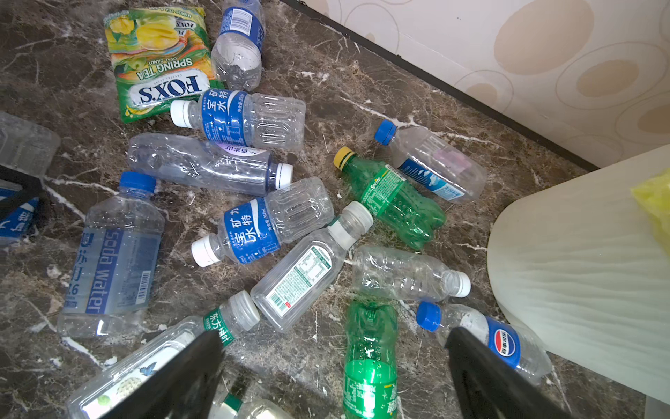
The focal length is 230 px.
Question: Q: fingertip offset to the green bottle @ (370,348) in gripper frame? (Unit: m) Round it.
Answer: right 0.04 m, down 0.16 m, forward 0.10 m

